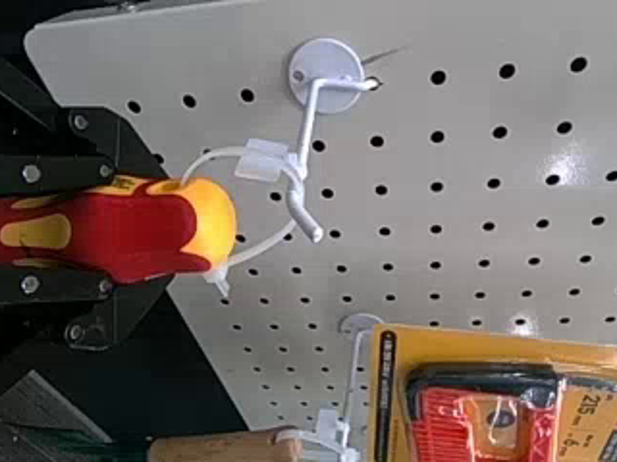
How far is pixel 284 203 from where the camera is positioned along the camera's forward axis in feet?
0.77

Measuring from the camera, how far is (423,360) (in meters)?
0.21

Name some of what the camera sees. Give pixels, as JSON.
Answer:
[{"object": "hook", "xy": [305, 131]}]

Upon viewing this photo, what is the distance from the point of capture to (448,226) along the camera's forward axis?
22.9 centimetres

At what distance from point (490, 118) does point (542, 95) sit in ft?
0.08

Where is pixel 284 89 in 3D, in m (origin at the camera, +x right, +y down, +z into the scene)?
(-0.011, -0.065, 0.193)

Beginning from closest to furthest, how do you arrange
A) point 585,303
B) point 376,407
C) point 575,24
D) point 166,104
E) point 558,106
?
point 575,24 → point 558,106 → point 166,104 → point 376,407 → point 585,303

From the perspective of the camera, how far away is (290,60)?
0.603ft

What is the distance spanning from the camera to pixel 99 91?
0.682ft

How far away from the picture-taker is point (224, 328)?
32.3 cm

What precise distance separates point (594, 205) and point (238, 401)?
33.8 centimetres

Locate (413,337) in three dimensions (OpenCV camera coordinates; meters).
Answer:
(0.052, 0.053, 0.203)

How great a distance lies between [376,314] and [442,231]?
0.279 ft

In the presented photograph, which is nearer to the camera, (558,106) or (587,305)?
(558,106)

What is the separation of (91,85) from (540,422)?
0.28 meters

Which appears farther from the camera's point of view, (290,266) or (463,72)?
(290,266)

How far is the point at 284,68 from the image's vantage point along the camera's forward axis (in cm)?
18.6

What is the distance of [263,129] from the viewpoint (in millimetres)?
208
